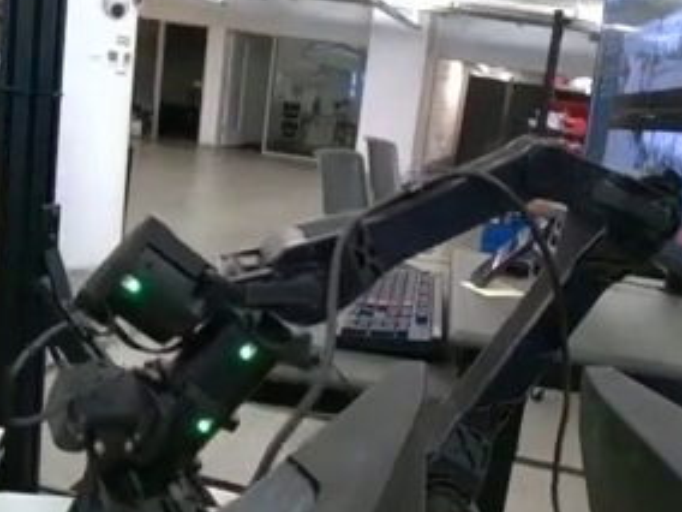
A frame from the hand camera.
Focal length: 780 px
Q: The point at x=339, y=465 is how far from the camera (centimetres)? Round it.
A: 7 cm
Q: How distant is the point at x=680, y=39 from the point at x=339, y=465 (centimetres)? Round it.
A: 102 cm
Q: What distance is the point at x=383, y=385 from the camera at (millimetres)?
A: 98 mm
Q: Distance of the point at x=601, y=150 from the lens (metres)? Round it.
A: 1.25 m
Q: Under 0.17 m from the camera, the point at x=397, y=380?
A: yes
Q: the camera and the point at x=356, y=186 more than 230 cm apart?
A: yes
